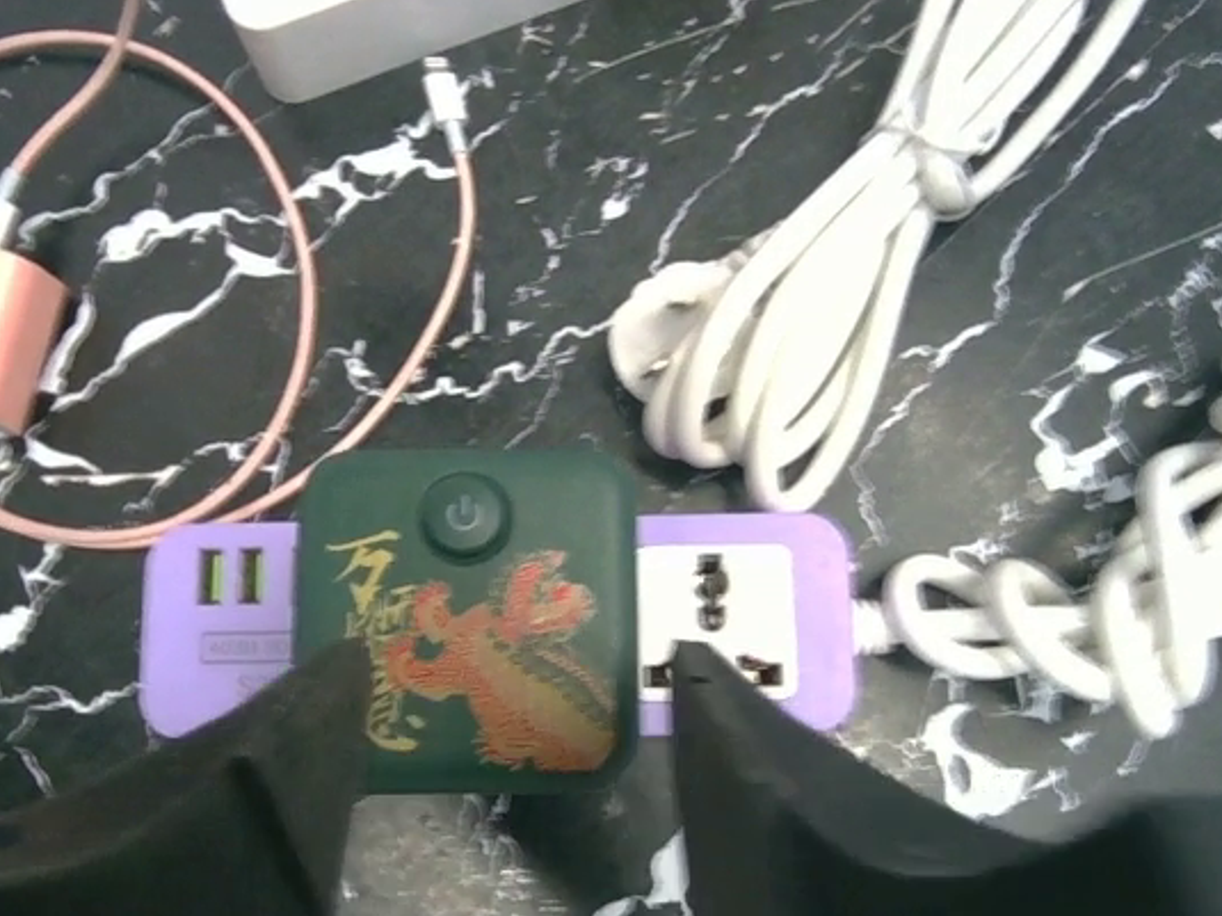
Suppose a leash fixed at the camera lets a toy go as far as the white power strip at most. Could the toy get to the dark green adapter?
yes

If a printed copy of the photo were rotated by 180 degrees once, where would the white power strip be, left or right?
right

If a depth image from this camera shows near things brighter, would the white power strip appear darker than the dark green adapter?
yes

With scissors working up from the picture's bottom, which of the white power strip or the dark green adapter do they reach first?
the dark green adapter

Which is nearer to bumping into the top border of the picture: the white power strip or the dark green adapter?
the white power strip

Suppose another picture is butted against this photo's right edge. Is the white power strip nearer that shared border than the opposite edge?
no

